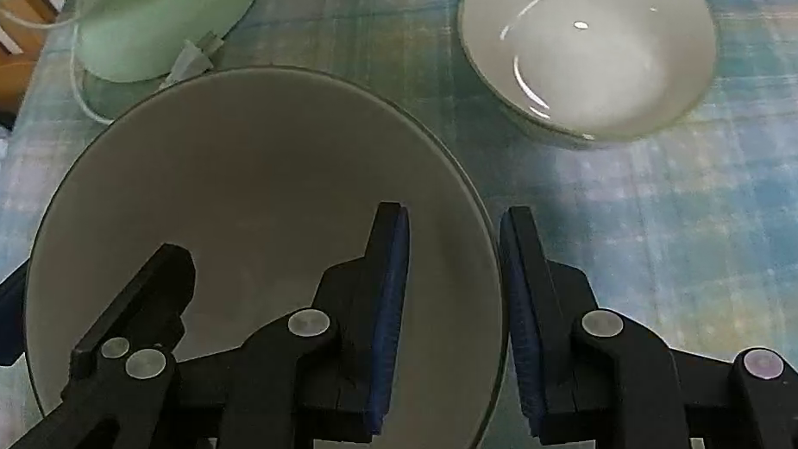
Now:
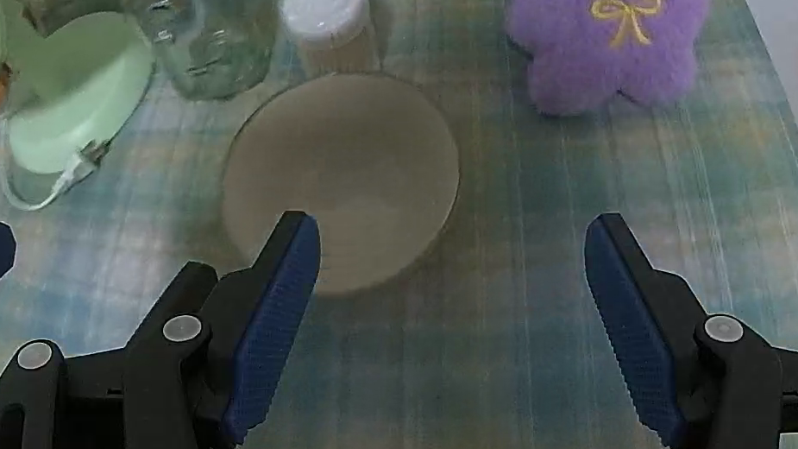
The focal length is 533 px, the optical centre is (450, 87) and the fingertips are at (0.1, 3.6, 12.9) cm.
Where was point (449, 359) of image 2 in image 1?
[688, 218]
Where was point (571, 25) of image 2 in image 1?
out of view
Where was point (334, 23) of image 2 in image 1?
out of view
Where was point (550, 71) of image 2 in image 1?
out of view
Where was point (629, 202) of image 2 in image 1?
out of view
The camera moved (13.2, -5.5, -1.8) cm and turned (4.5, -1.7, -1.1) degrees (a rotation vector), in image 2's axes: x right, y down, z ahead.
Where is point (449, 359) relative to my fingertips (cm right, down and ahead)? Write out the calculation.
Match in image 1: (688, 218)
Lens distortion: too large to triangulate
Depth by eye ≈ 26.2 cm
Right of the camera ≈ -0.1 cm
Down from the camera ≈ 14.7 cm
Offset = (right, down, depth) − fingertips = (-0.1, 14.7, 26.2) − (0.1, 3.6, 12.9) = (-0.2, 11.1, 13.3) cm
Between the fingers? no
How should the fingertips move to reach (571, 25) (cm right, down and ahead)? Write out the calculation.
Match in image 1: out of view, so can't triangulate
Depth by eye ≈ 31.2 cm
Right of the camera = (x − centre x) × depth / focal length = (571 − 450) × 31.2 / 533 = 7.1 cm
Down from the camera = (y − centre y) × depth / focal length = (25 − 87) × 31.2 / 533 = -3.6 cm
Offset = (right, down, depth) − fingertips = (7.1, -3.6, 31.2) − (0.1, 3.6, 12.9) = (7.0, -7.2, 18.3) cm
Between the fingers? no
